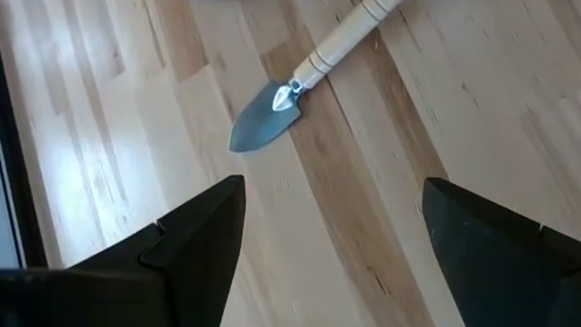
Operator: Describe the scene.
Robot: A small trowel with a pale wooden handle and a grey-green metal blade lies on a light wood surface. Two dark gripper fingers reach in from the bottom of the view. Light reflects off the surface on the left, beside a dark edge.
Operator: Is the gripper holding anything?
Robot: No, the gripper's fingers are open and empty.
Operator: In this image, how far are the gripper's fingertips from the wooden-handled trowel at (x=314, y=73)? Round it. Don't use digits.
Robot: sixteen centimetres
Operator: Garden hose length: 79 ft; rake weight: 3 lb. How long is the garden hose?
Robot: 79 ft
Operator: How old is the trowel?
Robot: Can't tell from the photo.
